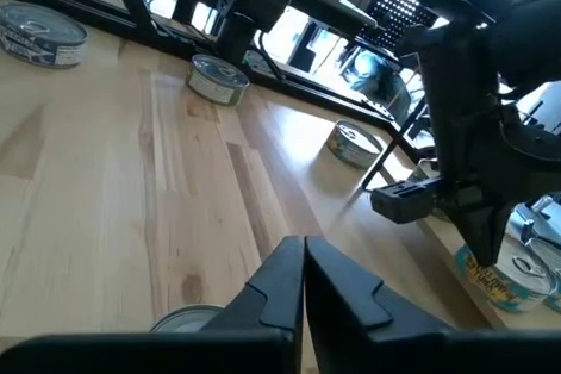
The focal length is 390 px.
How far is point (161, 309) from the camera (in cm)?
25.3
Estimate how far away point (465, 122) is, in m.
0.304
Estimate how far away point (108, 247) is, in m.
0.272
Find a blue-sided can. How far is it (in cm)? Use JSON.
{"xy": [42, 37], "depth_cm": 39.9}
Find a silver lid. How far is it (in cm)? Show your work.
Location: (213, 67)
Endpoints: (192, 58), (247, 85)
Size in pixels = √((247 − 192)² + (85 − 58)²) = 61 px
Actual size ≈ 8.7 cm
Depth = focal length × actual size ÷ size in pixels = 390 × 8.7 ÷ 61 = 55.6 cm
